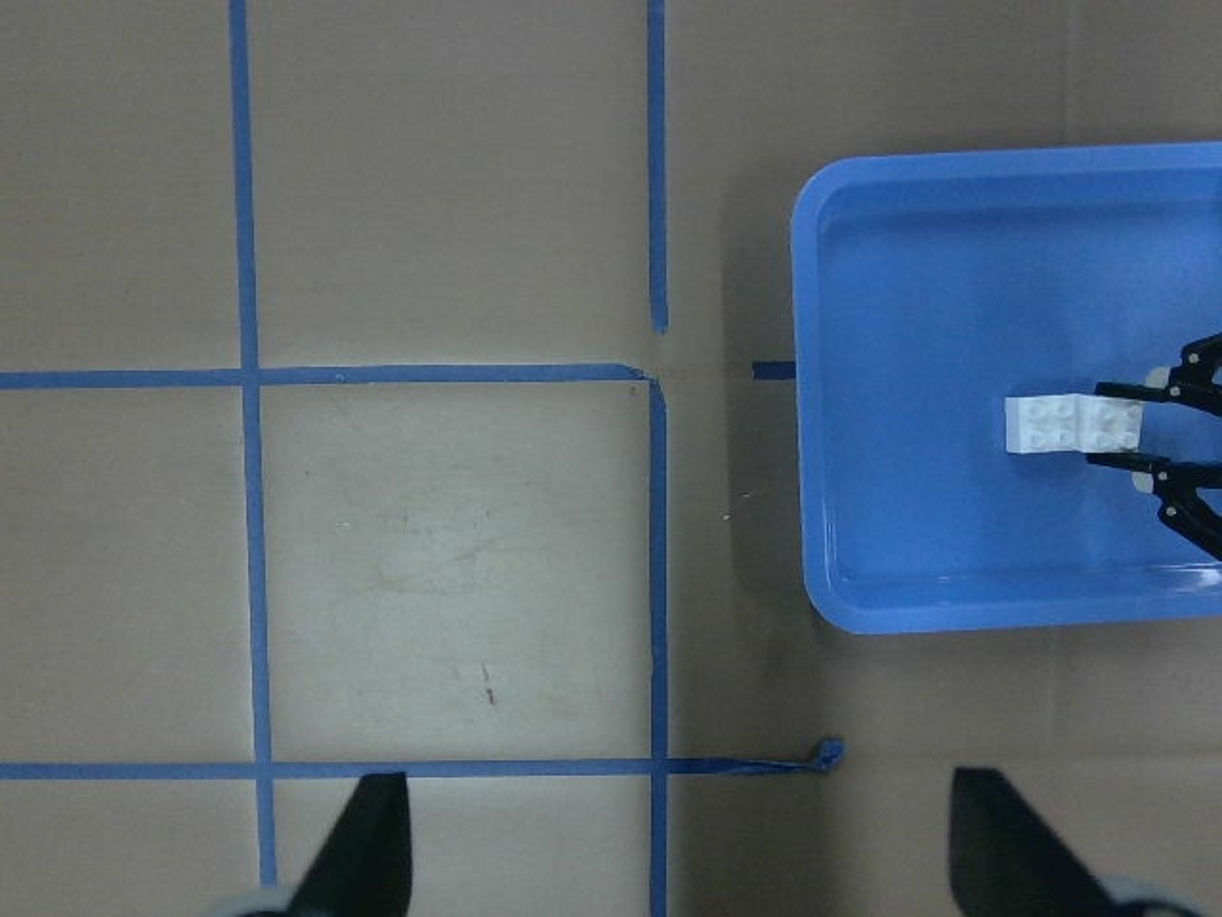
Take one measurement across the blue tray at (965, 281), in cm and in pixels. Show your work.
Physical size ~ 26.3 cm
Edges: (1004, 153), (1022, 623)
Size in pixels = sqrt((1022 - 1004)**2 + (623 - 153)**2) = 470 px
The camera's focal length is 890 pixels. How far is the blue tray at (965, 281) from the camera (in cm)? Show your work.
Depth = focal length * physical size / size in pixels = 890 * 26.3 / 470 = 49.8 cm
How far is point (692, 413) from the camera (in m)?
0.528
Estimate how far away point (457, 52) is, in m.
0.514
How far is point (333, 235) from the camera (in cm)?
52.1
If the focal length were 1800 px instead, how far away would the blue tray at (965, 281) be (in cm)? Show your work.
Depth = focal length * physical size / size in pixels = 1800 * 26.3 / 470 = 100.7 cm
